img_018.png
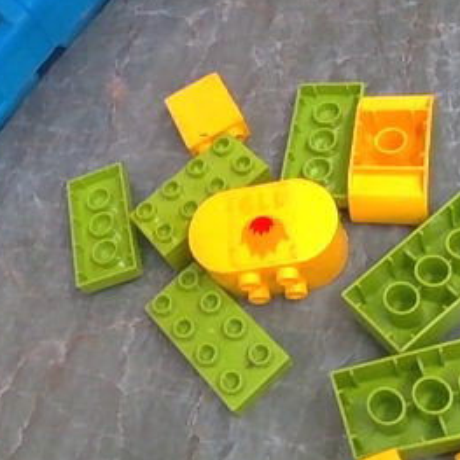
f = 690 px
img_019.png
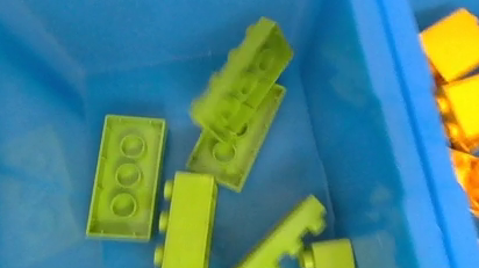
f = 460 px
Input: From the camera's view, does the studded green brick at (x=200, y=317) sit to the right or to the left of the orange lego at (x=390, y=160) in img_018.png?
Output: Left
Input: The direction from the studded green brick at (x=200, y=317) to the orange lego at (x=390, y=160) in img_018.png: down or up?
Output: Up
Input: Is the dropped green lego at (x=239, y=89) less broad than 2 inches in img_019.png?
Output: Yes
